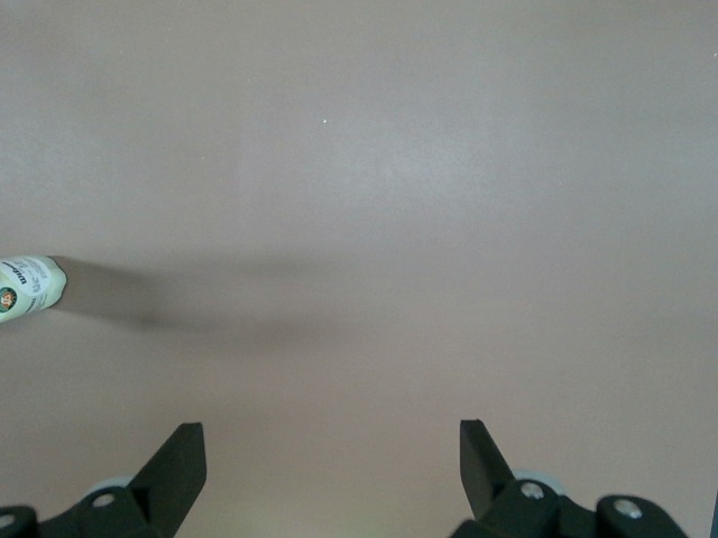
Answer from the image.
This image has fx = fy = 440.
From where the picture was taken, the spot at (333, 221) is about 59.8 centimeters away.
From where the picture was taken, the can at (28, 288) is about 50.0 centimeters away.
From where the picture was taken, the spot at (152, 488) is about 11.3 centimeters away.
